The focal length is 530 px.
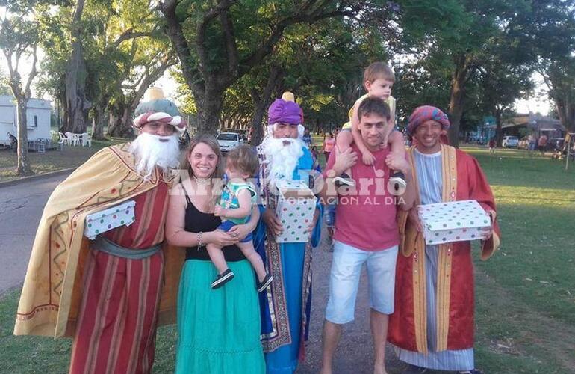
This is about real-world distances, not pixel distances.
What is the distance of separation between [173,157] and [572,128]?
50.3 metres

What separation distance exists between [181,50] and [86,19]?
15148 mm

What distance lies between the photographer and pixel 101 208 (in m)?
2.73

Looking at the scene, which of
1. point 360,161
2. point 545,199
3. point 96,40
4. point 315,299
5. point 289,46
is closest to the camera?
point 360,161

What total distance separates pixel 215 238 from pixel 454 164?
5.42ft

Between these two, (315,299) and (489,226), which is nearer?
(489,226)

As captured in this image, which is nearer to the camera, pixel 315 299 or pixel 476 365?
pixel 476 365

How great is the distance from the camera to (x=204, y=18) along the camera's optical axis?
39.5ft

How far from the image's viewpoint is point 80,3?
77.2 ft

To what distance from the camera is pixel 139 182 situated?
2869mm

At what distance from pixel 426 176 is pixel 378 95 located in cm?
62

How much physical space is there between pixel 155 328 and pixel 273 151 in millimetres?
1279

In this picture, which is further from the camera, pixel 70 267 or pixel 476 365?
pixel 476 365

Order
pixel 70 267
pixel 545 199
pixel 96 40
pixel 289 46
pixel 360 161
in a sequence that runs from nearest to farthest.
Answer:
pixel 70 267 < pixel 360 161 < pixel 545 199 < pixel 289 46 < pixel 96 40

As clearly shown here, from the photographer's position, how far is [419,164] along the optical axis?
3.48 meters

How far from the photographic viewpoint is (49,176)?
15945 mm

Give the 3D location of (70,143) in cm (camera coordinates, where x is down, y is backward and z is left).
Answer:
(-245, -3009, 1238)

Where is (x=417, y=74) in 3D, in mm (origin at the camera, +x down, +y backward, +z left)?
(-7828, -36719, -9077)

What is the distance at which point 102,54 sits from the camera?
3303 cm

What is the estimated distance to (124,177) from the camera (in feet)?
9.41

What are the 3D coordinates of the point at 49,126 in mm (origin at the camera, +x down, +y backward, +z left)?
(-2897, -25406, 11463)

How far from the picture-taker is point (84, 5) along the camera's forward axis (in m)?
25.5

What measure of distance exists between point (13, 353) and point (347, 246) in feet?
8.48
